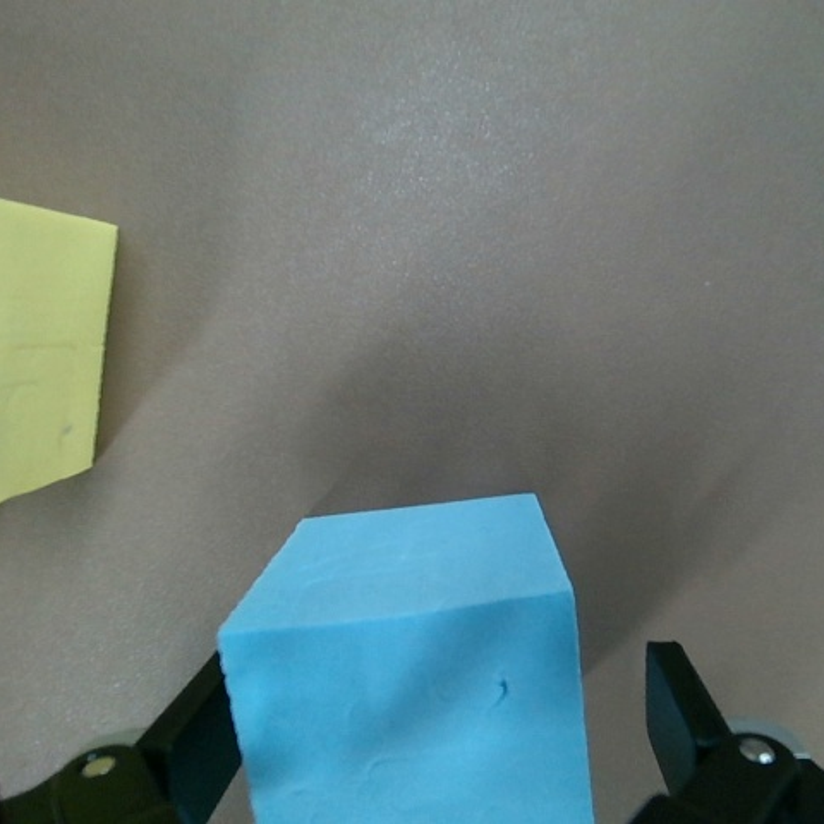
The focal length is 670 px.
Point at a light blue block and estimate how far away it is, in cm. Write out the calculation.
Position in the image: (400, 648)
Edge pixels: (229, 687), (578, 657)
Span in the image = √((578 − 229)² + (687 − 657)²) = 350 px
Actual span ≈ 5.8 cm
Depth = focal length × actual span ÷ span in the image = 670 × 5.8 ÷ 350 = 11.1 cm
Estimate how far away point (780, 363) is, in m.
0.164
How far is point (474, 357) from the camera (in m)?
0.161
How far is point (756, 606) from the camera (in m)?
0.174
